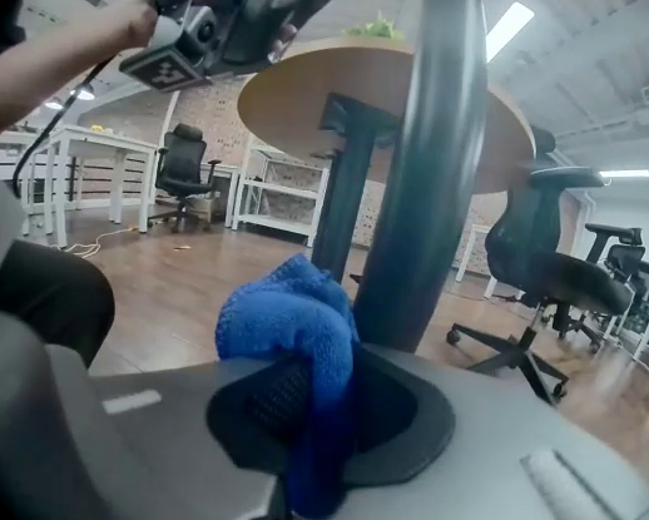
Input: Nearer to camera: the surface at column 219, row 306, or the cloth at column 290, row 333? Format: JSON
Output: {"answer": "cloth at column 290, row 333"}
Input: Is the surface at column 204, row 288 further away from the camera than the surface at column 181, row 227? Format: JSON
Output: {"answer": false}
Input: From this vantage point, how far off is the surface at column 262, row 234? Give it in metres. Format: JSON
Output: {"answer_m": 2.22}
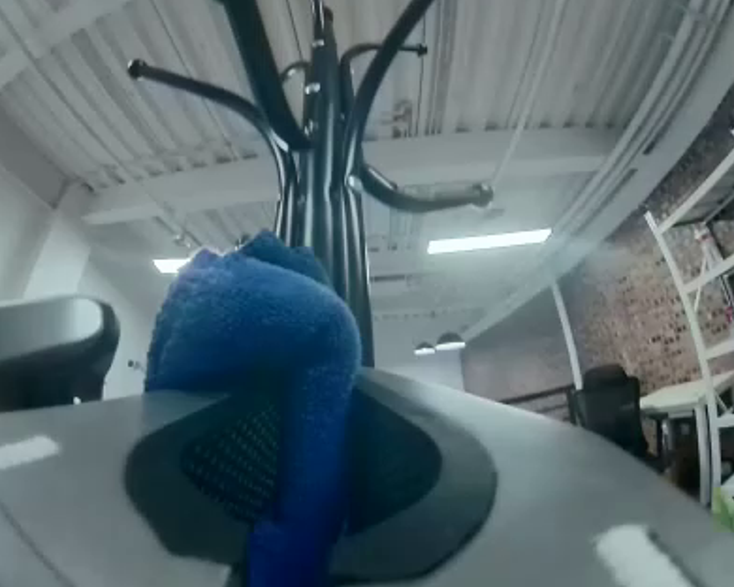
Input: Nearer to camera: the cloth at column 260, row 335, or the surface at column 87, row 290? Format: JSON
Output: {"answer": "cloth at column 260, row 335"}
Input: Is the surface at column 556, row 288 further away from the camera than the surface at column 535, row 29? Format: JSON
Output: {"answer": true}
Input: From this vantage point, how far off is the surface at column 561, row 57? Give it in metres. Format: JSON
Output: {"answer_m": 1.35}
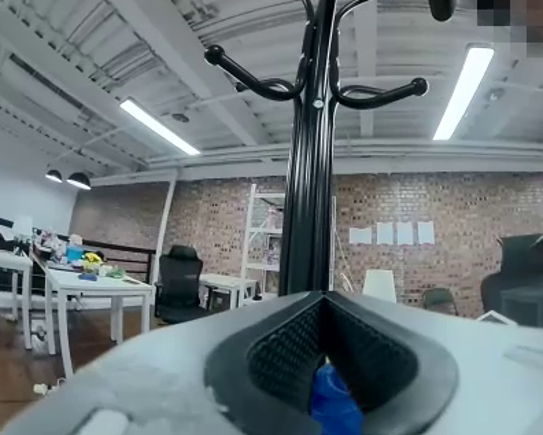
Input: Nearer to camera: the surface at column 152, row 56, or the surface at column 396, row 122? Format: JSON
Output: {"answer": "surface at column 152, row 56"}
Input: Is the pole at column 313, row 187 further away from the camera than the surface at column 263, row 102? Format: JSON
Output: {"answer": false}
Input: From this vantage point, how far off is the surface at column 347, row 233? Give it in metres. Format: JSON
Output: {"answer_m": 2.63}
